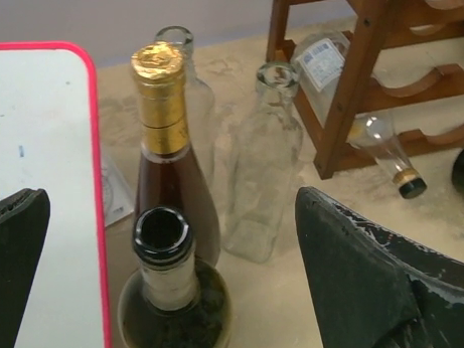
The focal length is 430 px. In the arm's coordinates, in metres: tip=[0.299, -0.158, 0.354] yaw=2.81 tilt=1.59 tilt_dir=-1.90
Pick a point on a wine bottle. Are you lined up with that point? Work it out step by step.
Wine bottle: at (175, 301)
Going straight down, the gripper lands at: (186, 333)
Gap right in the image ≈ -0.004 m
Gap up in the image ≈ 0.006 m
Image right, in the arm's axes = (cos(yaw), sin(yaw)) = (cos(2.81), sin(2.81)) = (-0.946, 0.326)
Image up, in the arm's axes = (-sin(yaw), cos(yaw)) = (-0.326, -0.946)
Move = gap right × image right + gap up × image up = -0.004 × (-0.946, 0.326) + 0.006 × (-0.326, -0.946) = (0.002, -0.007) m
Goal = tip + move = (0.299, -0.158) + (0.002, -0.007) = (0.301, -0.165) m
Distance to move = √(0.002² + (-0.007)²) = 0.007 m
Lined up (within 0.02 m)? 0.007 < 0.02, so yes
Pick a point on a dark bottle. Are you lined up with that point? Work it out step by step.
Dark bottle: at (172, 185)
Going straight down, the gripper lands at: (186, 333)
Gap right in the image ≈ -0.008 m
Gap up in the image ≈ 0.081 m
Image right, in the arm's axes = (cos(yaw), sin(yaw)) = (cos(2.81), sin(2.81)) = (-0.946, 0.326)
Image up, in the arm's axes = (-sin(yaw), cos(yaw)) = (-0.326, -0.946)
Move = gap right × image right + gap up × image up = -0.008 × (-0.946, 0.326) + 0.081 × (-0.326, -0.946) = (-0.019, -0.079) m
Goal = tip + move = (0.299, -0.158) + (-0.019, -0.079) = (0.280, -0.237) m
Distance to move = √((-0.019)² + (-0.079)²) = 0.081 m
Lined up (within 0.02 m)? 0.081 ≥ 0.02, so no
